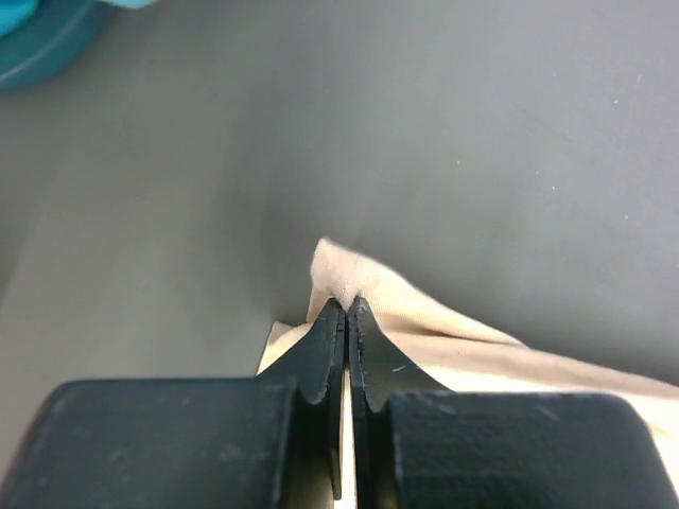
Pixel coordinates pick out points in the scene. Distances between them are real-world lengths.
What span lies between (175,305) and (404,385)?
0.638ft

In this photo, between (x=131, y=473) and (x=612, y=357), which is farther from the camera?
(x=612, y=357)

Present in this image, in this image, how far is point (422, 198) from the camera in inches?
9.19

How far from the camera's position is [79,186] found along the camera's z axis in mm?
195

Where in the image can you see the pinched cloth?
(350, 281)

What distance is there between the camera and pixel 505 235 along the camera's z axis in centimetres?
24.5

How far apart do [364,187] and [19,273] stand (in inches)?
6.77

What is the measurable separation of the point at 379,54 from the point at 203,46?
0.092m

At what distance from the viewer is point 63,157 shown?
193 millimetres

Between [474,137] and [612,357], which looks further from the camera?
[612,357]

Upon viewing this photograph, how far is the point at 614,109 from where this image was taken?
26.0cm

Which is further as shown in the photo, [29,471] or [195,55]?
[195,55]

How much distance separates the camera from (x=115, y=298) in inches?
7.87

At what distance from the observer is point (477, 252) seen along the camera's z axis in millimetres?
241

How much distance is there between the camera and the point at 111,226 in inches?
7.83

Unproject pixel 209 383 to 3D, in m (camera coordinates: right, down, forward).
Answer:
(-0.011, 0.011, 0.034)

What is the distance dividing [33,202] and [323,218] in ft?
0.450

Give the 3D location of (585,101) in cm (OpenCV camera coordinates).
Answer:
(15.0, -9.6, 25.5)
